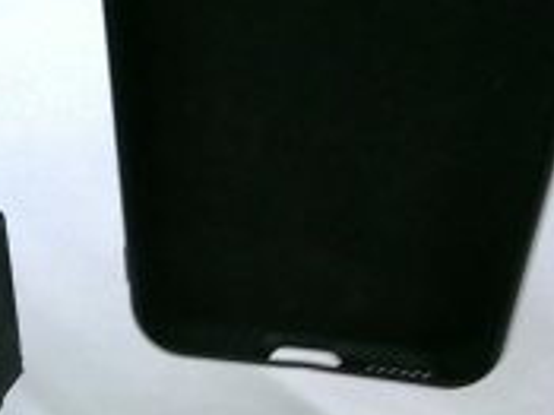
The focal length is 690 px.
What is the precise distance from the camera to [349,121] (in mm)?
118

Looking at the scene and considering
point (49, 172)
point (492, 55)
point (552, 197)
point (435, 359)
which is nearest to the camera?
point (492, 55)

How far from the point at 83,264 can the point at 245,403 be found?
0.087 metres

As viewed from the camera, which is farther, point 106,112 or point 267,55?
point 106,112

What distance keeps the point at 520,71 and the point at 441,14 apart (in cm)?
1.5

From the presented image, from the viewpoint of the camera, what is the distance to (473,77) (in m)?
0.110

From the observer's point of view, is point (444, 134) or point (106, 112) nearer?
point (444, 134)

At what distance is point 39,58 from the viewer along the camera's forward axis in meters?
0.374

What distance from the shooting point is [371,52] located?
111 mm

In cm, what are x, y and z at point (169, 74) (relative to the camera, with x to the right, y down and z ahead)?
(-1.9, -2.3, 12.0)

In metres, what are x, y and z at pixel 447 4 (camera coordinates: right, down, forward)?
(0.026, -0.031, 0.105)

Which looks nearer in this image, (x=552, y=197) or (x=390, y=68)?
(x=390, y=68)

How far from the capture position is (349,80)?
0.374 ft

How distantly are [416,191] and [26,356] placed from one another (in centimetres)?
15.4

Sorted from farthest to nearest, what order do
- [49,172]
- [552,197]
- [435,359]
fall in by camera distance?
[49,172], [552,197], [435,359]

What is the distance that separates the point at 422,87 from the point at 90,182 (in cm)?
20.3

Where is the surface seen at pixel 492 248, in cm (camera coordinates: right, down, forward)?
(3.9, 0.7, 12.5)

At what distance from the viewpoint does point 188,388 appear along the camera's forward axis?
0.680ft

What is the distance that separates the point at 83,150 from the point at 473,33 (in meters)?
0.230

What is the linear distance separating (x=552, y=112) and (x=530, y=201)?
1.7cm

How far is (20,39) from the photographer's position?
1.293 feet

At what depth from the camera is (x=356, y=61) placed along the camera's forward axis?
0.112 metres

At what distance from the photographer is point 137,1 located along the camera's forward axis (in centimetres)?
11.4
